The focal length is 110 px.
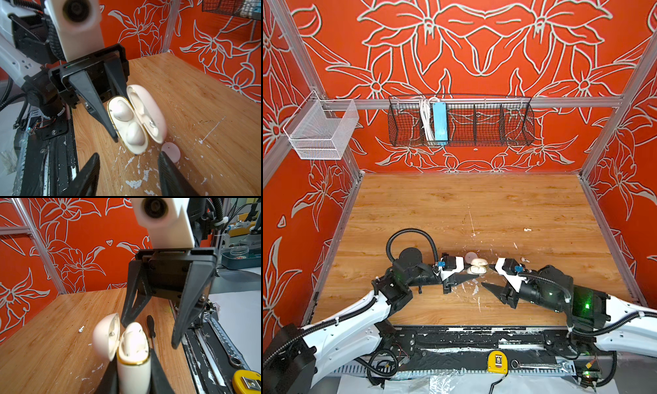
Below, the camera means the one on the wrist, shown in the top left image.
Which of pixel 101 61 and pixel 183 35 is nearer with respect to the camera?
pixel 101 61

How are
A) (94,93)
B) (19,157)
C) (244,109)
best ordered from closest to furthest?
(94,93)
(19,157)
(244,109)

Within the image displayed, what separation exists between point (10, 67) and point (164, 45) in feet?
2.83

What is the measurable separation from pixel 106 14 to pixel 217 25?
0.56 meters

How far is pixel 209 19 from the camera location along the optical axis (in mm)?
566

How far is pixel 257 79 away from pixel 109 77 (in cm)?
66.9

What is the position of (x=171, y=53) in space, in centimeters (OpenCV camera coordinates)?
(31.6, -32.0, 83.9)

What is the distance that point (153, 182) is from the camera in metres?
0.27

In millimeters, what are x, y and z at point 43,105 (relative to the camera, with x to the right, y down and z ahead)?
(-249, 20, 311)

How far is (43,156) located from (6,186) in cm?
7.6

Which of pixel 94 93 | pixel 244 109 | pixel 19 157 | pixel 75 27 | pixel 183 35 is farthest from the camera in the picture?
pixel 183 35

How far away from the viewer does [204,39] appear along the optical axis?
0.61 m

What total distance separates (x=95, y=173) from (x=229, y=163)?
0.38 m

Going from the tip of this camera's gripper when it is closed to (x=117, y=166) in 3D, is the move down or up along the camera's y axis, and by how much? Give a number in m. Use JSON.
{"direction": "down", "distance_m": 0.116}

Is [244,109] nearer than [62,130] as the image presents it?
No

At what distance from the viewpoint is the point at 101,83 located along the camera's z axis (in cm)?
15.0

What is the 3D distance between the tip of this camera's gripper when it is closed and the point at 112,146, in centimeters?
24.5

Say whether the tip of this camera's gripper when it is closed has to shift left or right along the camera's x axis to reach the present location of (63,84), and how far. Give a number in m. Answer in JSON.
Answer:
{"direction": "left", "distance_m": 0.073}

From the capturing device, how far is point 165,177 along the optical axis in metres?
0.08

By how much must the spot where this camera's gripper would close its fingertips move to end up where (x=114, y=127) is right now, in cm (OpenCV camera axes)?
(-1.3, -2.3, 0.4)

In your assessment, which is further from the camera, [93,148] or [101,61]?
[93,148]

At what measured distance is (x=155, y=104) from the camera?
3.71 inches

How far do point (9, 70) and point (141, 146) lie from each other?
1.213 feet

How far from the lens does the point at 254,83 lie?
48.9 centimetres

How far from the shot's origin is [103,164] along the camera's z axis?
28.7cm

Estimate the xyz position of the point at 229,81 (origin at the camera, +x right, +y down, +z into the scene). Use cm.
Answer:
(50.8, -8.1, 56.9)

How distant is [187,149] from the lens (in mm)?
325
